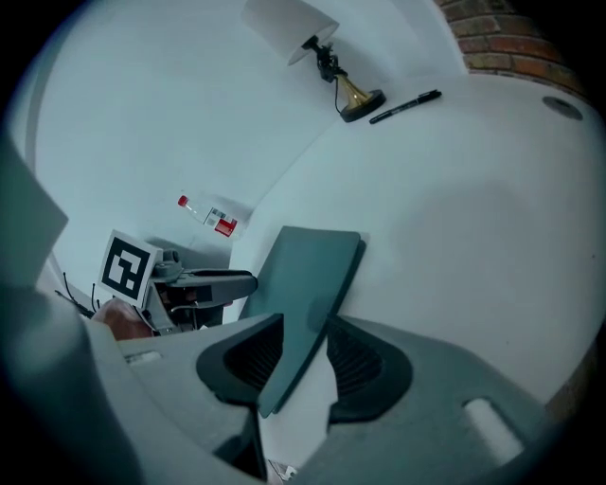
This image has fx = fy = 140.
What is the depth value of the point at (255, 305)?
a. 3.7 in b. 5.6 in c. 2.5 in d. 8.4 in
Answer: d. 8.4 in
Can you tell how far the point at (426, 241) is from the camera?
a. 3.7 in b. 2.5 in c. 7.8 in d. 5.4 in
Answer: a. 3.7 in
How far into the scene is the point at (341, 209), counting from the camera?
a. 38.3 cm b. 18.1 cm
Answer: b. 18.1 cm
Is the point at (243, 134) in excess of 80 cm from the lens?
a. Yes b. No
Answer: b. No
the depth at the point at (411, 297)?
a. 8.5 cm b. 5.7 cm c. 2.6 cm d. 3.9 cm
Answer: a. 8.5 cm
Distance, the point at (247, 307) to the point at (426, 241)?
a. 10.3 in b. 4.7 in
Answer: a. 10.3 in
